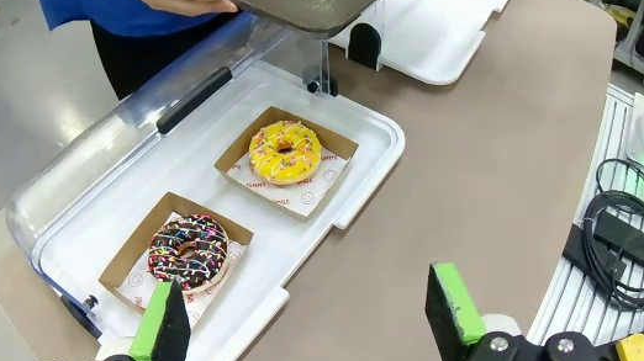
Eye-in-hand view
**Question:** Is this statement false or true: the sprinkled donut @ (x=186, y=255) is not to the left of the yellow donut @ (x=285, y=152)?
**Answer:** False

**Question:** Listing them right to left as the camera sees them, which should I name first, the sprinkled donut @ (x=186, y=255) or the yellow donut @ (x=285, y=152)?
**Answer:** The yellow donut

